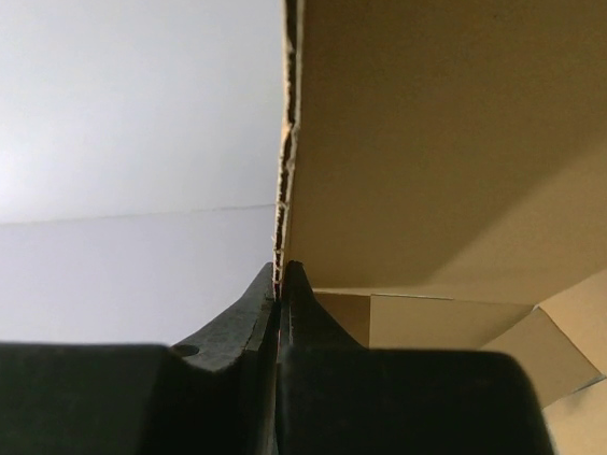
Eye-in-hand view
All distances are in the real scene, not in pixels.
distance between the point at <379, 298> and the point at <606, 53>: 7.6 in
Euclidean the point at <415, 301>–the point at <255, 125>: 20.0 in
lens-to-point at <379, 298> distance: 10.9 in
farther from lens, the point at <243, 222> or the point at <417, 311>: the point at <243, 222>
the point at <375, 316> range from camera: 11.3 in
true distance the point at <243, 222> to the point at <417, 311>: 26.1 in
